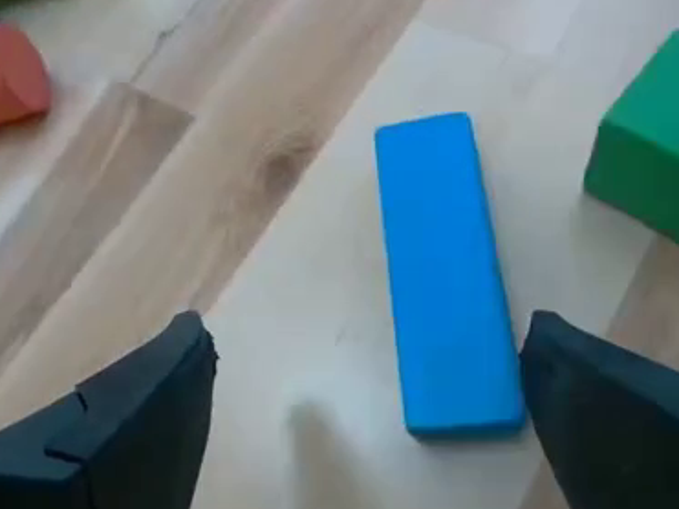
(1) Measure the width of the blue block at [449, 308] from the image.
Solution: approximately 2.5 cm
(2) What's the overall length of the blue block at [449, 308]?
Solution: approximately 7.7 cm
